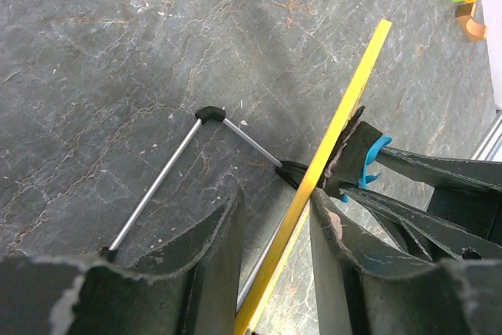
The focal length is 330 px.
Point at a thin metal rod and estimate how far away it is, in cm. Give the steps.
Position in the image: (140, 207)
Edges: (111, 250), (200, 120)
Span in the image = √((200 - 111)² + (250 - 120)²) = 158 px
True span ≈ 12.1 cm
Distance = focal length × true span / span in the image = 330 × 12.1 / 158 = 25.3 cm
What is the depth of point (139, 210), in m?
0.255
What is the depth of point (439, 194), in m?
0.231
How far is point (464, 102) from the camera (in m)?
0.620
